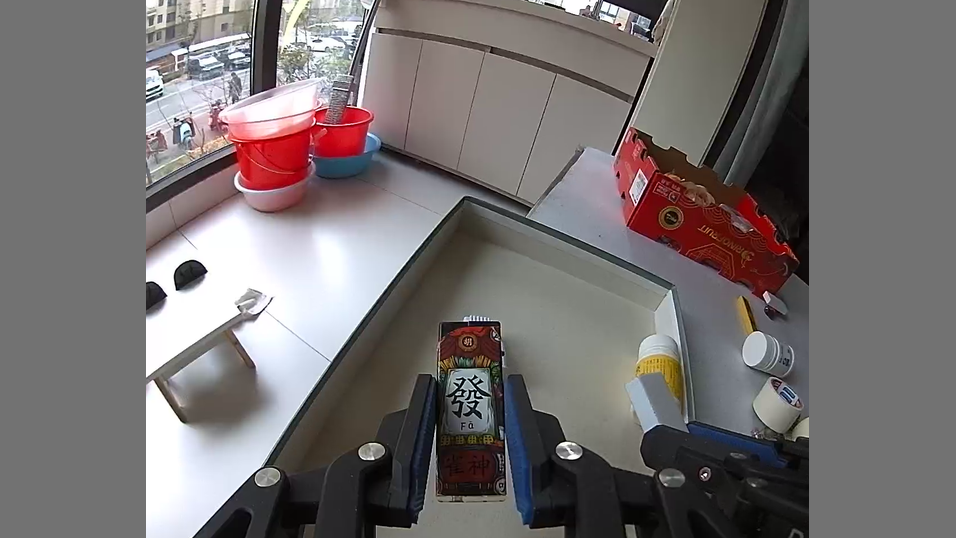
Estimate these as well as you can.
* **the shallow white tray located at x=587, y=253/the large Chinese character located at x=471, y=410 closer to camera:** large Chinese character
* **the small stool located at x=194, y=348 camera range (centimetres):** 49
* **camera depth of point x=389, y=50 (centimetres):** 127
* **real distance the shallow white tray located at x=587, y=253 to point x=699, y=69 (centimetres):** 93
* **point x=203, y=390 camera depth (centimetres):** 58
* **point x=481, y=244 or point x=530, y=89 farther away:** point x=530, y=89
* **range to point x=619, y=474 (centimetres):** 7
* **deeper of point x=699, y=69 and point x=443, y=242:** point x=699, y=69
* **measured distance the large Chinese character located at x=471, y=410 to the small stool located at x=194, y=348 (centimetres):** 67
